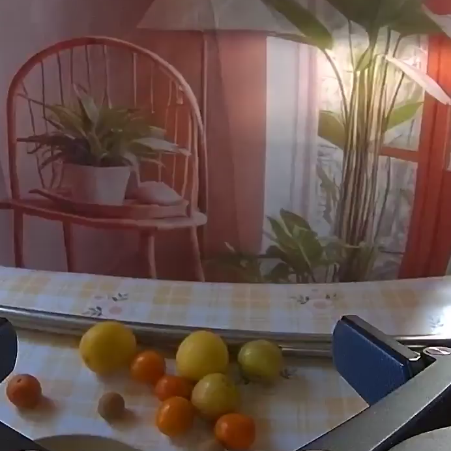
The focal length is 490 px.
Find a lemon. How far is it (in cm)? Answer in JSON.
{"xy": [107, 346], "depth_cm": 49.7}
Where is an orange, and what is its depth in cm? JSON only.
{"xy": [176, 410], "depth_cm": 42.7}
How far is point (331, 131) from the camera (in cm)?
81.4
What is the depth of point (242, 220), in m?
0.938
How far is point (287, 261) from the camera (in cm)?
94.5
